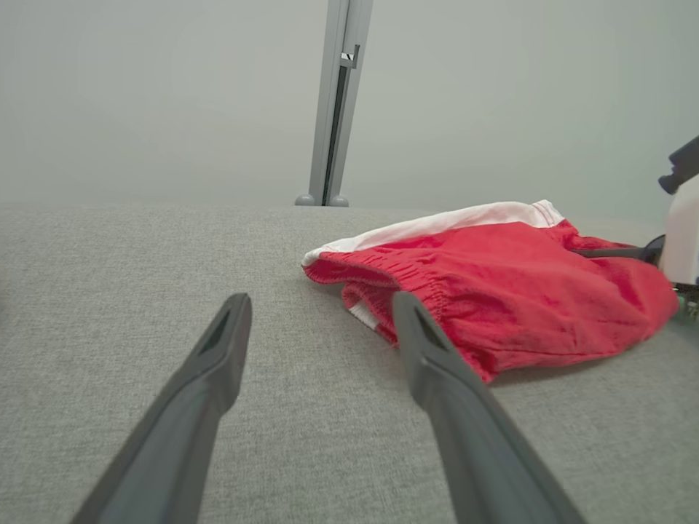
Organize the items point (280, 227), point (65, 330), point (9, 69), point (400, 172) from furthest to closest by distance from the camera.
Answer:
1. point (400, 172)
2. point (9, 69)
3. point (280, 227)
4. point (65, 330)

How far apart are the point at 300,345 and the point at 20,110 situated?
64.1 cm

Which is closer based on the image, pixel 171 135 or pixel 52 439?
pixel 52 439

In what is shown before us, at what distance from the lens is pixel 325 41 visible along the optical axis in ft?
1.914

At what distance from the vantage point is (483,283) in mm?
179

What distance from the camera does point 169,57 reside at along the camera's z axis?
53.6 centimetres

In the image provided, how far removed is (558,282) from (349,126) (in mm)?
554

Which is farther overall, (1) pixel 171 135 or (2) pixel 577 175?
(2) pixel 577 175

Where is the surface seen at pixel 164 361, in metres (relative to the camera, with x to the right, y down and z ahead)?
(-0.093, 0.050, 0.173)

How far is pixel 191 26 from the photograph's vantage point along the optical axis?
1.712ft

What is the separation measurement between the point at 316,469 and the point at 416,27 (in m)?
0.671

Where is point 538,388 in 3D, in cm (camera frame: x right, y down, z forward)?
(10.5, 7.1, 20.0)

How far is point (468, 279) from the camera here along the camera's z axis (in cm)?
17.9

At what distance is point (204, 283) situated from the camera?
0.229 metres

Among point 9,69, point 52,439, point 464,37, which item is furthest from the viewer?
point 464,37

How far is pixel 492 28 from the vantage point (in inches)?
24.73

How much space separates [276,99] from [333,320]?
1.690 feet

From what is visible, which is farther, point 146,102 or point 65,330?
point 146,102

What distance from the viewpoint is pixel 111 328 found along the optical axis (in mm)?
184

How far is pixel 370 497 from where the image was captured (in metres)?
0.138

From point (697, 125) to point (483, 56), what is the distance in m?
0.593

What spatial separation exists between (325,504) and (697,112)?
3.696ft

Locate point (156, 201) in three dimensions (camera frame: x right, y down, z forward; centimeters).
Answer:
(-36.0, -11.4, 65.3)
